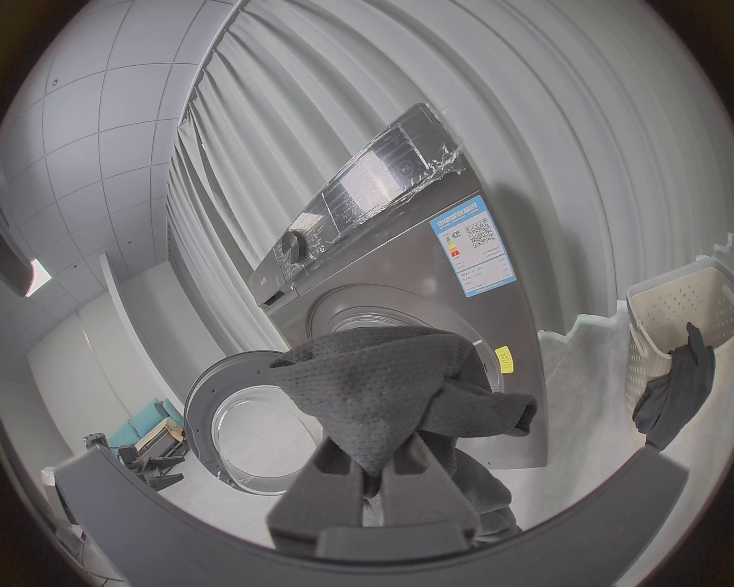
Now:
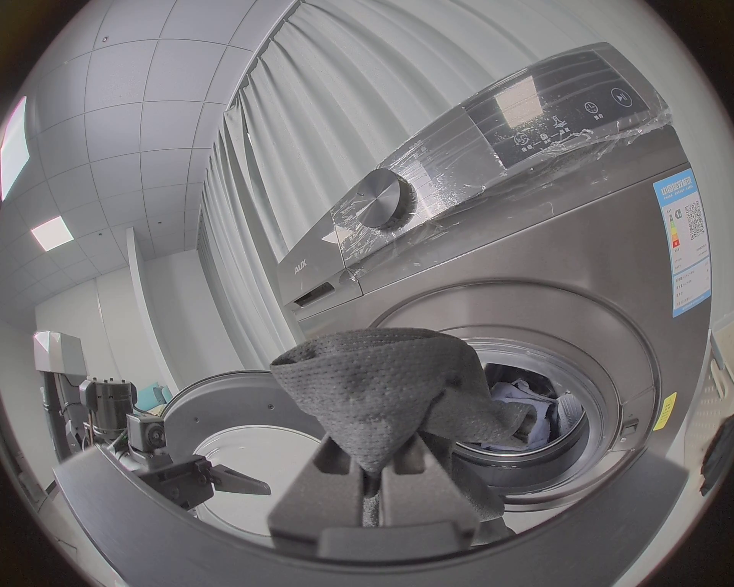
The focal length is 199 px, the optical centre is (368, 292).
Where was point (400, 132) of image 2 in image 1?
[336, 143]
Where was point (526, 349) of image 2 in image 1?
[381, 317]
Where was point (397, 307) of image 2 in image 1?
[317, 301]
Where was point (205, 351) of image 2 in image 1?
[195, 359]
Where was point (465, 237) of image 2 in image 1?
[333, 265]
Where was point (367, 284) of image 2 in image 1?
[299, 290]
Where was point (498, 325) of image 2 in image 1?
[365, 306]
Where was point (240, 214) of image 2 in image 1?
[208, 226]
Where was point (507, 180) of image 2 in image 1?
[341, 238]
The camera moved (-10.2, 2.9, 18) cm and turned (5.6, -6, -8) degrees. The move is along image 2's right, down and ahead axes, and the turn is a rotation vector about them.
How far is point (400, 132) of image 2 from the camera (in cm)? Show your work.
Same point in image 1: (336, 143)
Lens distortion: too large to triangulate
Depth by eye ≈ 67.7 cm
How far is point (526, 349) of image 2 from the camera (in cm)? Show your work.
Same point in image 1: (381, 317)
Lens distortion: too large to triangulate
Depth by eye ≈ 15.5 cm
